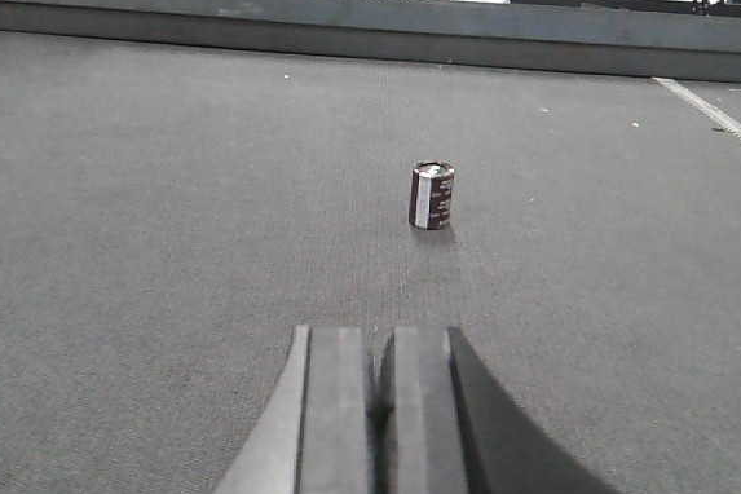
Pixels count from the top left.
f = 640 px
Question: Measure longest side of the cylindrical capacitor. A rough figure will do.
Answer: Best guess, 2 inches.

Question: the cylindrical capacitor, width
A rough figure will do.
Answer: The cylindrical capacitor: about 1 inch.

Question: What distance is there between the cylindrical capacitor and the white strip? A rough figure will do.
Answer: Somewhere around 17 inches.

